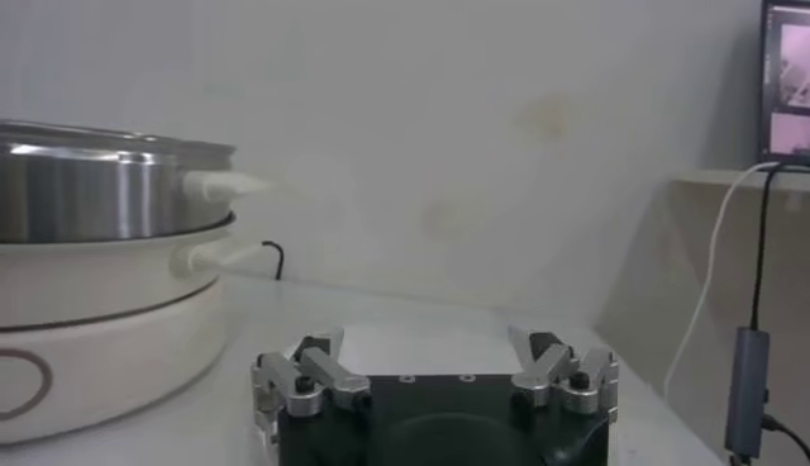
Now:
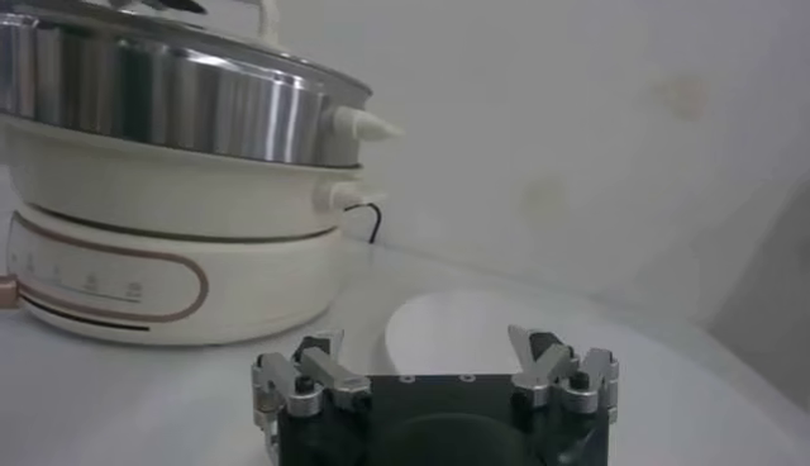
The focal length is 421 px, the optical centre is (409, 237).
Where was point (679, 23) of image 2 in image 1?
[538, 54]
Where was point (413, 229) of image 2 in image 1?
[316, 263]
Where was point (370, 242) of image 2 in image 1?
[275, 278]
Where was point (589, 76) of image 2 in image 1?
[465, 105]
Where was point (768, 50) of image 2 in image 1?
[614, 76]
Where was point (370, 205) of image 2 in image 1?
[270, 245]
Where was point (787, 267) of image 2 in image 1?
[653, 265]
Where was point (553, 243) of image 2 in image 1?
[451, 264]
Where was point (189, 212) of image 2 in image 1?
[19, 302]
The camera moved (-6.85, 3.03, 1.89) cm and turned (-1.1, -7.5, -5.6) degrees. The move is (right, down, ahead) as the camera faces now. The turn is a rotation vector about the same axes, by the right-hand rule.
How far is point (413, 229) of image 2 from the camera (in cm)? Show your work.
Match in image 1: (316, 263)
Lens distortion: small
With the camera's turn undone = (316, 263) rotated by (1.1, 7.5, 5.6) degrees = (371, 248)
Disparity in x = 371 - 413 = -42 px
Pixels from centre = 371 - 409 = -38 px
Depth = (focal length * move right - pixels from centre * move ahead) / disparity = (421 * (-6.85) - (-38) * 1.89) / (-42) = (-2883.85 - (-71.82)) / (-42) = -2812.03 / (-42) = 67.0 cm
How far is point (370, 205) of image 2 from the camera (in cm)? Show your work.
Match in image 1: (270, 245)
Lens distortion: small
With the camera's turn undone = (270, 245) rotated by (1.1, 7.5, 5.6) degrees = (329, 226)
Disparity in x = 329 - 370 = -41 px
Pixels from centre = 329 - 409 = -80 px
Depth = (focal length * move right - pixels from centre * move ahead) / disparity = (421 * (-6.85) - (-80) * 1.89) / (-41) = (-2883.85 - (-151.2)) / (-41) = -2732.65 / (-41) = 66.7 cm
